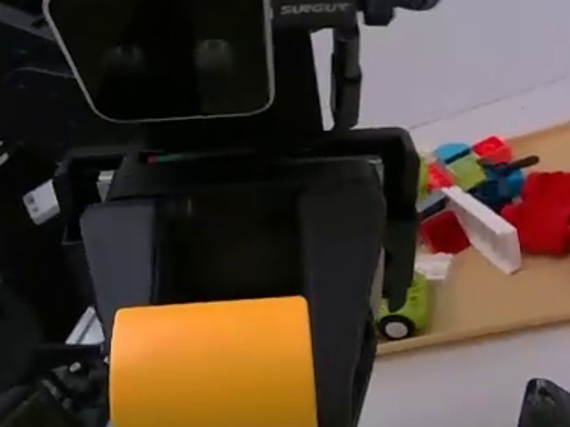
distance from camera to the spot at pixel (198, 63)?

12.6 cm

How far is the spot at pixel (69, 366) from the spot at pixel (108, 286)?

44.3 cm

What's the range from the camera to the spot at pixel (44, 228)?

112.3 cm

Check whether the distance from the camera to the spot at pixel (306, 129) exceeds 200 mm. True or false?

false

